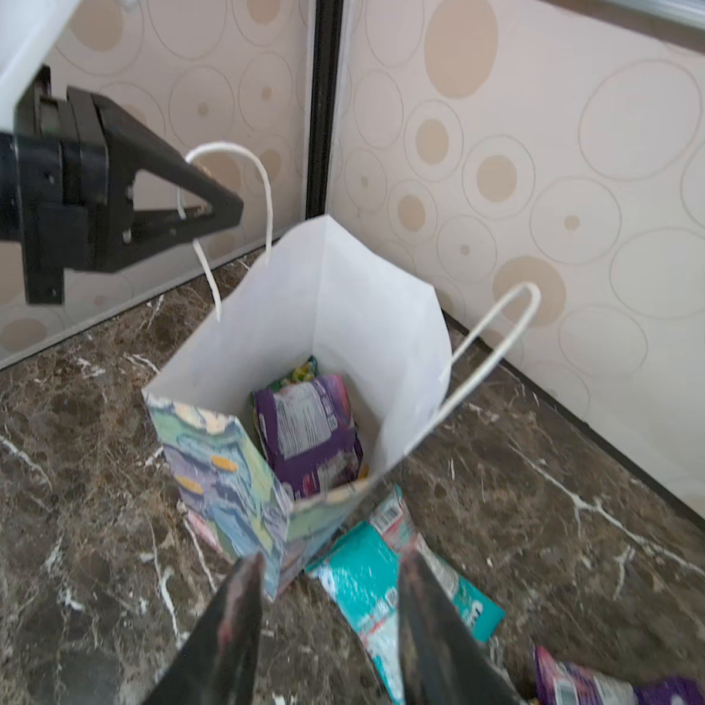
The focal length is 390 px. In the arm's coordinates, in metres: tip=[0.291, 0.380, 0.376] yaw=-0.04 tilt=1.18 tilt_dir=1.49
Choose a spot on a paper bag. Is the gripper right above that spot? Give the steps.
Paper bag: at (326, 305)
Going straight down, the gripper lands at: (290, 680)
Gap right in the picture ≈ 0.013 m
Gap up in the picture ≈ 0.270 m
Picture right, in the arm's axes = (cos(yaw), sin(yaw)) = (cos(-0.04), sin(-0.04)) = (0.999, -0.040)
Picture up, in the arm's axes = (-sin(yaw), cos(yaw)) = (0.040, 0.999)
Move = gap right × picture right + gap up × picture up = 0.013 × (0.999, -0.040) + 0.270 × (0.040, 0.999) = (0.024, 0.269) m
New position = tip + move = (0.291, 0.380) + (0.024, 0.269) = (0.315, 0.649) m
Distance to move = √(0.024² + 0.269²) = 0.270 m
Lined up (within 0.02 m)? 0.270 ≥ 0.02, so no
